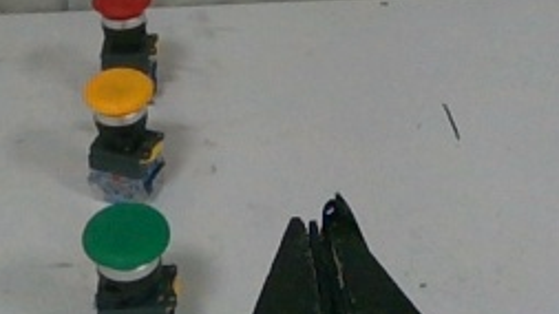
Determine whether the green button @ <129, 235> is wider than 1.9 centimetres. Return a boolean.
True
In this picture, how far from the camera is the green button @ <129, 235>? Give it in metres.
Around 0.385 metres
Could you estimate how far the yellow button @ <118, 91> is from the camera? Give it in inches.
Around 18.7 inches
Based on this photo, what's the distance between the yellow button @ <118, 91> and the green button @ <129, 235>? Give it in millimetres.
Around 107 millimetres
